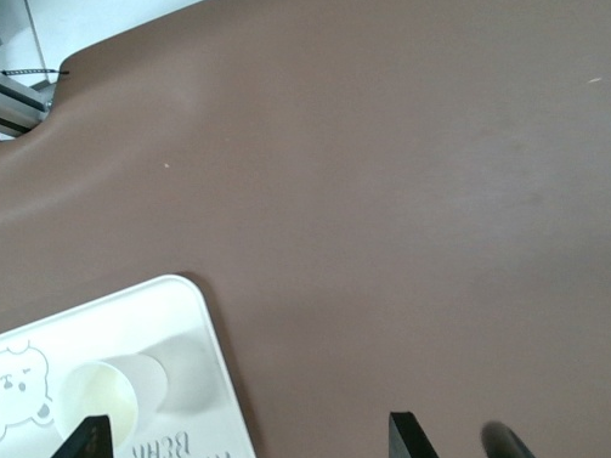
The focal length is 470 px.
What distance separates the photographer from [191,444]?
43.3cm

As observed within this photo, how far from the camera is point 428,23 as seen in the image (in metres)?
0.430

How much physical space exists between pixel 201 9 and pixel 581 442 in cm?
51.7

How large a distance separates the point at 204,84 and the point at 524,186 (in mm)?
305

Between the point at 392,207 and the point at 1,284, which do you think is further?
the point at 1,284

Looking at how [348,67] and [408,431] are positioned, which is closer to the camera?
[408,431]

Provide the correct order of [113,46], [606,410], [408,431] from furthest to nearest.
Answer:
[113,46]
[606,410]
[408,431]

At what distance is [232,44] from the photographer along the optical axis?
1.487ft

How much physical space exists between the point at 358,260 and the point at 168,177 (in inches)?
7.86

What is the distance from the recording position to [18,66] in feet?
1.590

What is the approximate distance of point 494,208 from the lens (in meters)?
0.413

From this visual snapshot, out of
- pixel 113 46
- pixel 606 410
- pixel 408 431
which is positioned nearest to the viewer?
pixel 408 431

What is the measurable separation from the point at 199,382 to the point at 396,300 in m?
0.199

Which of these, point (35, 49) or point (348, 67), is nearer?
point (348, 67)

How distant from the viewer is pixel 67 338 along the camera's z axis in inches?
17.98

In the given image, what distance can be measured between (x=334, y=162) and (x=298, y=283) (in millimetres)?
116

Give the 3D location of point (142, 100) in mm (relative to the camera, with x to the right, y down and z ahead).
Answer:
(-161, -128, 462)

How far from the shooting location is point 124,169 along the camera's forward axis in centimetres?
46.0

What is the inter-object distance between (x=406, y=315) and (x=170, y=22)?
36.0cm

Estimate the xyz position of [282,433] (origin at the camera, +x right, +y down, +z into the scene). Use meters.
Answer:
(-0.021, 0.189, 0.425)

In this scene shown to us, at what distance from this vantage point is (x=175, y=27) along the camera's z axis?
0.462 m

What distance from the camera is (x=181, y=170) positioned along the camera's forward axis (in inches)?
17.82

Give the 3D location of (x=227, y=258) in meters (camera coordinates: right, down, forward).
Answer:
(-0.074, 0.028, 0.441)
